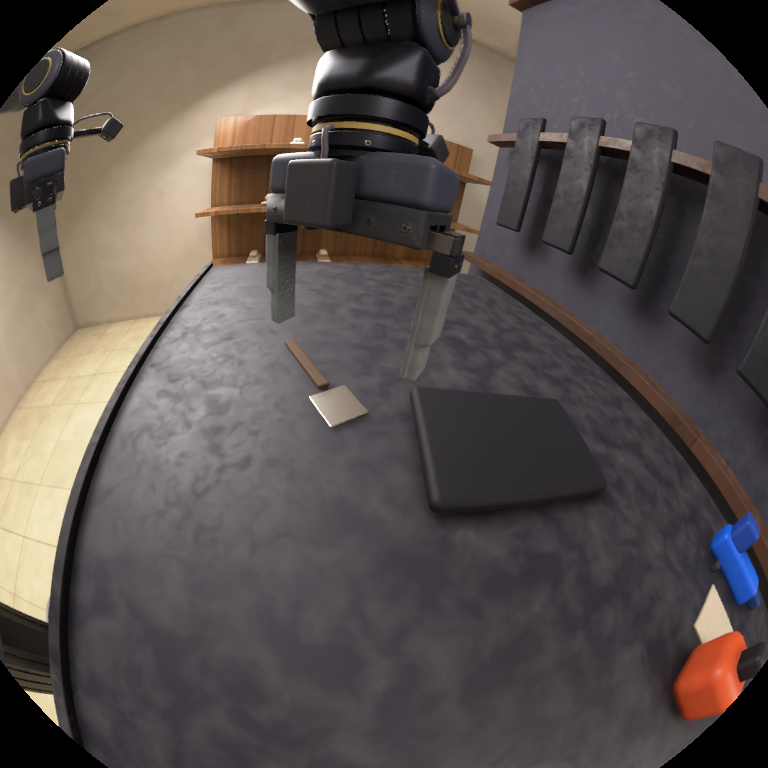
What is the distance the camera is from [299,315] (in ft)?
1.746

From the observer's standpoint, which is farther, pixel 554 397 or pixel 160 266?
pixel 160 266

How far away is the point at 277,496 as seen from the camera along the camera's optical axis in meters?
0.244

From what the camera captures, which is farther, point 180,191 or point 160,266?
point 160,266

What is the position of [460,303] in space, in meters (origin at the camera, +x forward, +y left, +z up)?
(0.729, -0.206, 0.217)

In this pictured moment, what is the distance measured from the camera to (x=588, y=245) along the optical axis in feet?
2.342

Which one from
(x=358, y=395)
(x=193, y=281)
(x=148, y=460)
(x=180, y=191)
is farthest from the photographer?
(x=180, y=191)

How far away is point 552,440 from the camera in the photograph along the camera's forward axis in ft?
1.080

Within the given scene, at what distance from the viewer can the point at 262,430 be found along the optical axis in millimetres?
302

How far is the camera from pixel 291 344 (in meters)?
0.433

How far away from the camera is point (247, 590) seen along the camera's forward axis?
0.168 meters

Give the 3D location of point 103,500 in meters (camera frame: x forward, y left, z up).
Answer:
(0.176, 0.295, -0.122)

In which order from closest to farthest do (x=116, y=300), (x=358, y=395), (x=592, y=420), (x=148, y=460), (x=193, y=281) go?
1. (x=148, y=460)
2. (x=358, y=395)
3. (x=592, y=420)
4. (x=193, y=281)
5. (x=116, y=300)

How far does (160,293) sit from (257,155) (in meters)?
1.342

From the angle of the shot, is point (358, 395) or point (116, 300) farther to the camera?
point (116, 300)

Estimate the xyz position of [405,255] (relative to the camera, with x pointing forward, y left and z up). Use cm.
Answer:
(219.3, -17.8, 106.4)

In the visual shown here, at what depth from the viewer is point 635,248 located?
46.7 cm

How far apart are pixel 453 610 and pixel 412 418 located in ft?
0.756

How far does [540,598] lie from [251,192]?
2306 mm

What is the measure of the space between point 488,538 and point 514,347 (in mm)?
448

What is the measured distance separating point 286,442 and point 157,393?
214 millimetres

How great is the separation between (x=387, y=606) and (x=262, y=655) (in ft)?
0.356

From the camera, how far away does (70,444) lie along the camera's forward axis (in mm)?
812
